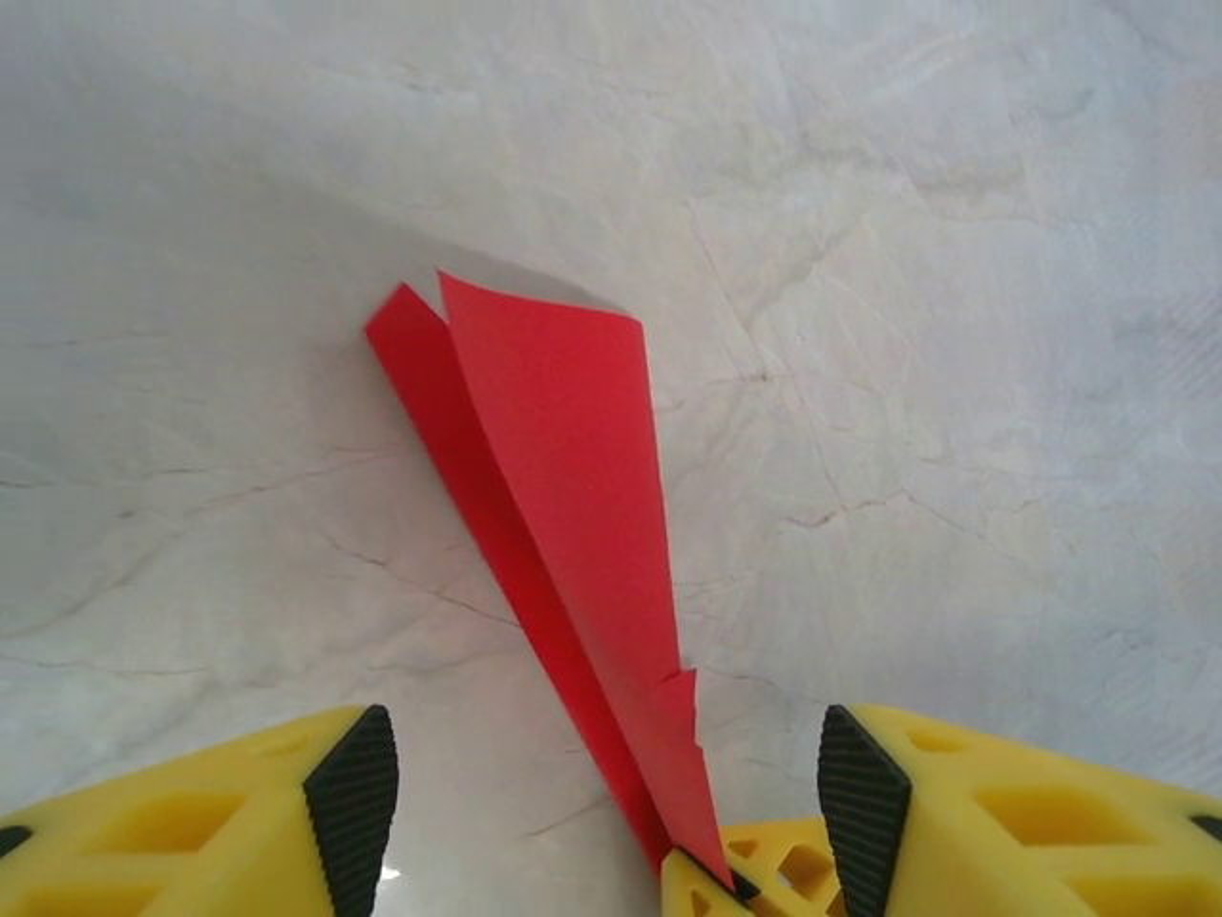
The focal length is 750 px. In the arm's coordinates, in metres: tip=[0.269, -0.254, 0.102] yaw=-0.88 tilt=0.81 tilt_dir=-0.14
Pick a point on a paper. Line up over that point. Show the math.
Paper: pixel (564, 497)
Going straight down, the gripper lands at: (360, 645)
Offset right in the picture ≈ 0.047 m
Offset up in the picture ≈ 0.031 m
Picture right, in the arm's axes = (cos(yaw), sin(yaw)) = (cos(-0.88), sin(-0.88)) = (0.637, -0.771)
Picture up, in the arm's axes = (-sin(yaw), cos(yaw)) = (0.771, 0.637)
Move = offset right × picture right + offset up × picture up = 0.047 × (0.637, -0.771) + 0.031 × (0.771, 0.637) = (0.054, -0.016) m
Goal = tip + move = (0.269, -0.254) + (0.054, -0.016) = (0.323, -0.270) m
Distance to move = √(0.054² + (-0.016)²) = 0.056 m
Lined up before the move (within 0.02 m)? 0.056 ≥ 0.02, so no
